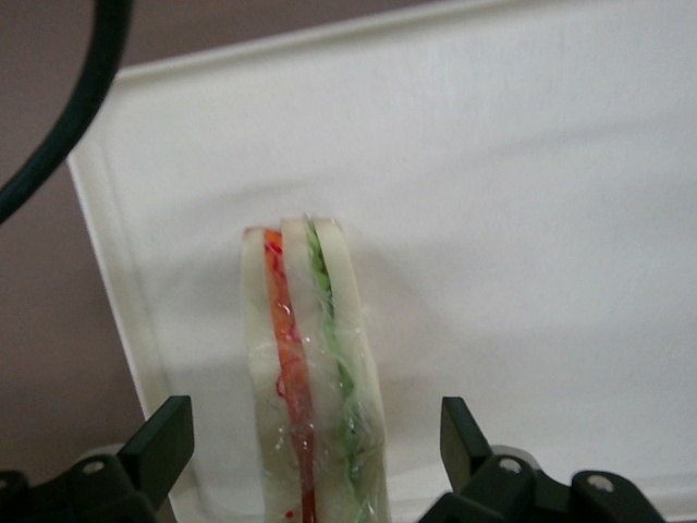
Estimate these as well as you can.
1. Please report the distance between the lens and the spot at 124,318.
22.3 centimetres
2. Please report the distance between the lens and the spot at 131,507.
8.4 centimetres
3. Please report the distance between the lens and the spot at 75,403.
24.2 centimetres
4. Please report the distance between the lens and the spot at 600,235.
20.2 centimetres
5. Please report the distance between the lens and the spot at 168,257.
21.6 centimetres
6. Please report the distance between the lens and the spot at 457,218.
20.4 centimetres
